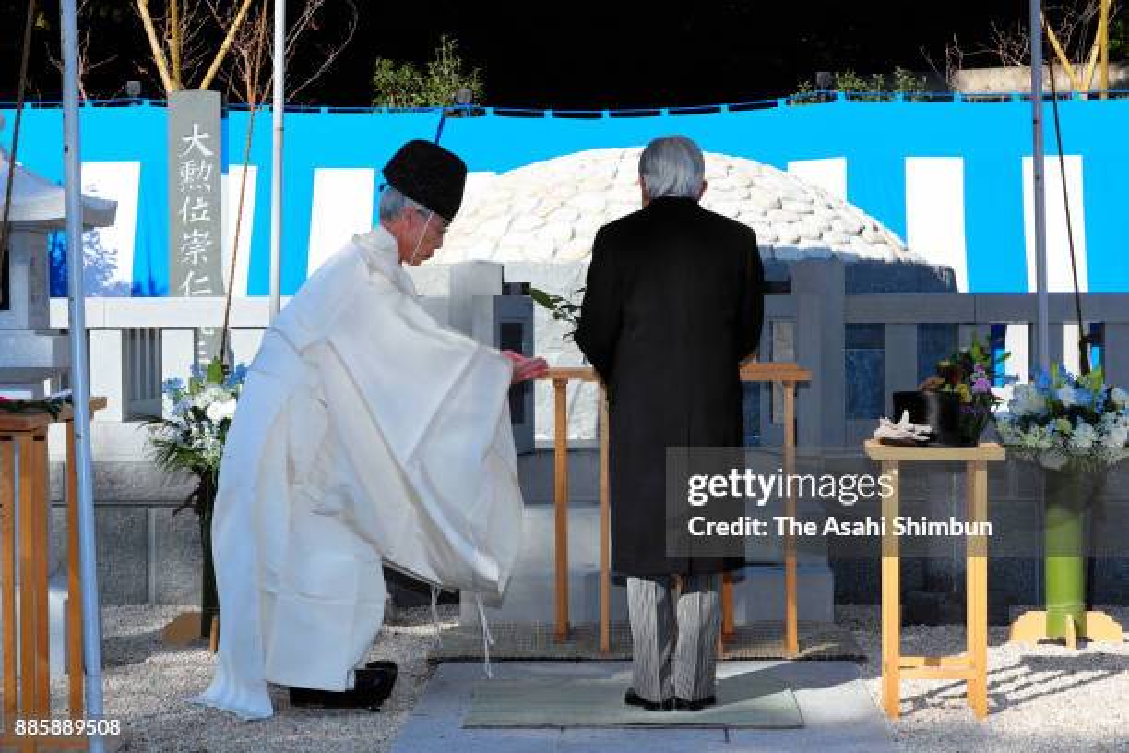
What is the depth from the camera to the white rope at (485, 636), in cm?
572.7
